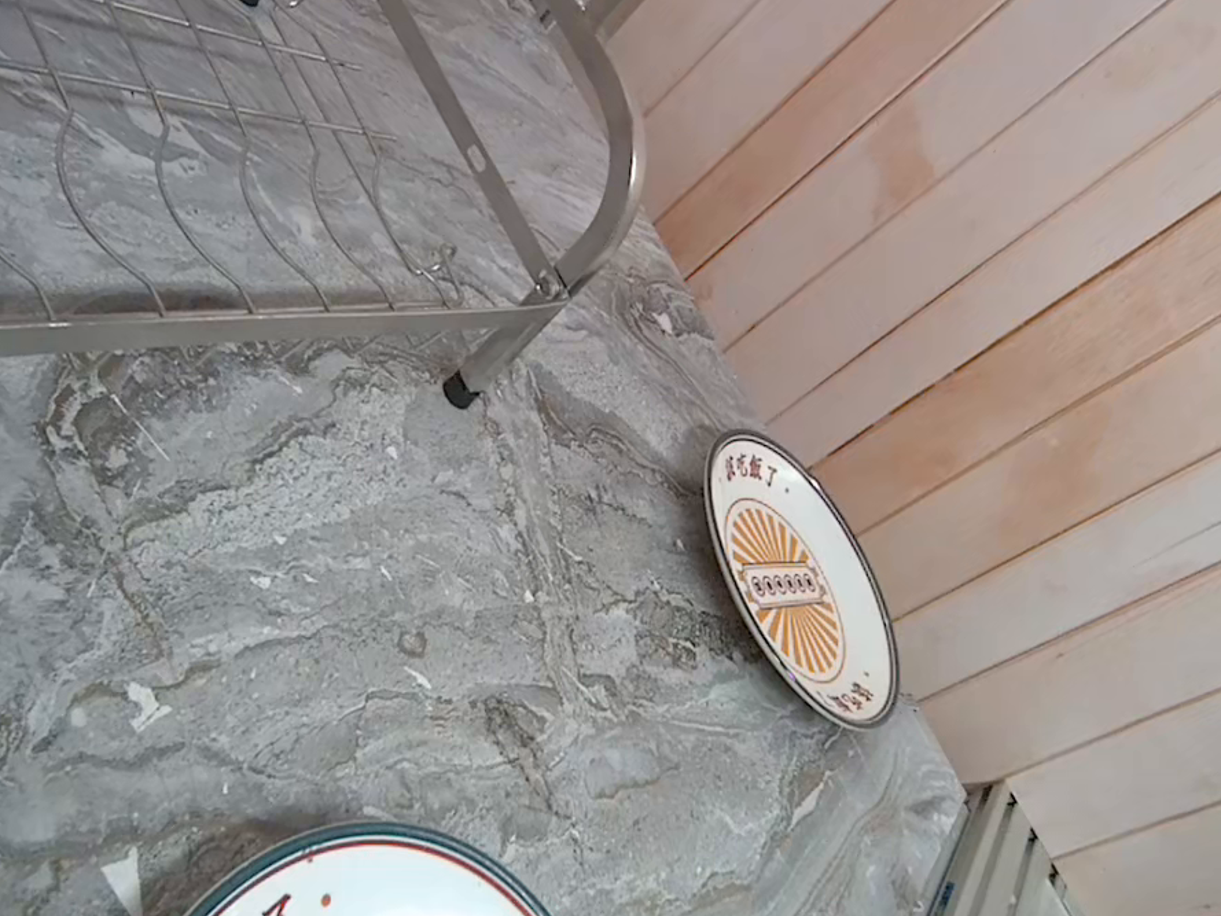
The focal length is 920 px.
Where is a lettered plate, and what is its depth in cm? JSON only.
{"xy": [791, 559], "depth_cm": 61.0}
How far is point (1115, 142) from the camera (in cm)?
62.0
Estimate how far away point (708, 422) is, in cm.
62.8
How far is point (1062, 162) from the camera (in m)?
0.637
